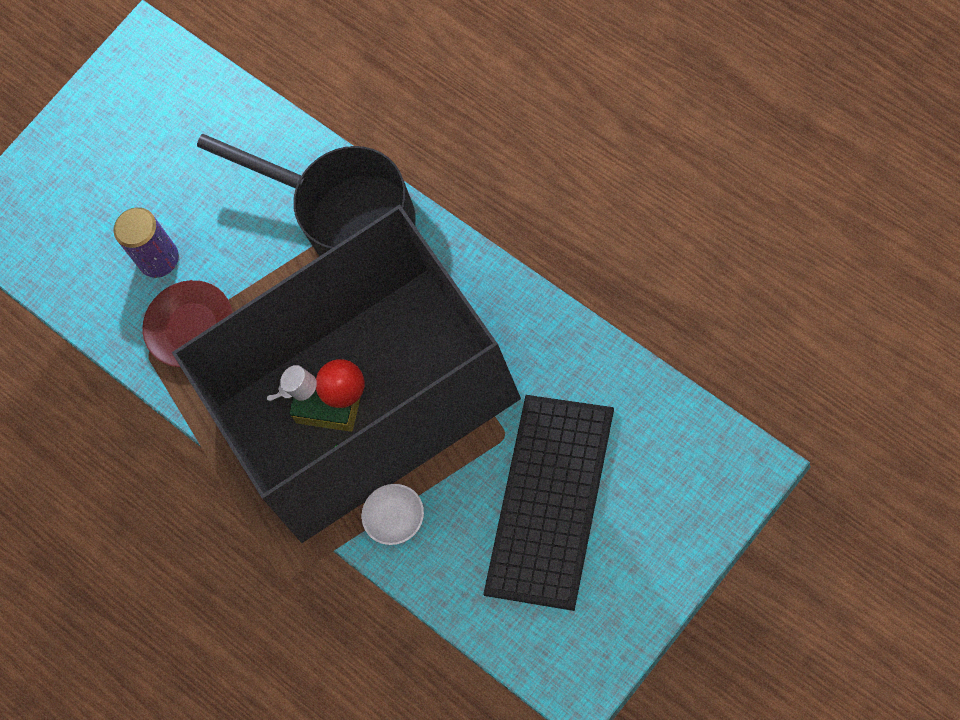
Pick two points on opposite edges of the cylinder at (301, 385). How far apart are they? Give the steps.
True size ≈ 5.2 cm
Edges: (284, 372), (312, 393)
Size in the image = √((312 - 284)² + (393 - 372)²) = 35 px
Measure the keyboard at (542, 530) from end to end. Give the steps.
True size ≈ 29.9 cm
Edges: (528, 602), (569, 401)
Size in the image = √((569 - 528)² + (602 - 401)²) = 205 px
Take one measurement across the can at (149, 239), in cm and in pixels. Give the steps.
True size ≈ 6.4 cm
Edges: (129, 256), (162, 229)
Size in the image = √((162 - 129)² + (256 - 229)²) = 43 px
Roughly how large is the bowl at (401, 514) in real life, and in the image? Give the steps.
True size ≈ 8.8 cm
Edges: (362, 514), (423, 514)
Size in the image = 423 - 362 = 61 px
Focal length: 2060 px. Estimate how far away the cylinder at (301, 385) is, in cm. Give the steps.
Distance = focal length × true size / size in the image = 2060 × 5.2 / 35 = 306.1 cm
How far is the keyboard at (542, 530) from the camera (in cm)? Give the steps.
Distance = focal length × true size / size in the image = 2060 × 29.9 / 205 = 300.5 cm
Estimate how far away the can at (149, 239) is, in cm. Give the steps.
Distance = focal length × true size / size in the image = 2060 × 6.4 / 43 = 306.6 cm
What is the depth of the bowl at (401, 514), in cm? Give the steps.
Distance = focal length × true size / size in the image = 2060 × 8.8 / 61 = 297.2 cm
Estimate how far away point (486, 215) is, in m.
3.91
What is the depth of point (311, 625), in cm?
367.5
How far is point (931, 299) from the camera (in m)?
3.70
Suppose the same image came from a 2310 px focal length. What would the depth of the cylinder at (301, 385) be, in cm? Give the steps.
Distance = focal length × true size / size in the image = 2310 × 5.2 / 35 = 343.2 cm
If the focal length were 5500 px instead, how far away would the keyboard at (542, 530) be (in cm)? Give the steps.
Distance = focal length × true size / size in the image = 5500 × 29.9 / 205 = 802.2 cm
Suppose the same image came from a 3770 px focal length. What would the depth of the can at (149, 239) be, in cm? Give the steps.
Distance = focal length × true size / size in the image = 3770 × 6.4 / 43 = 561.1 cm
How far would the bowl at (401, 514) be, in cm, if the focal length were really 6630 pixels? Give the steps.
Distance = focal length × true size / size in the image = 6630 × 8.8 / 61 = 956.5 cm
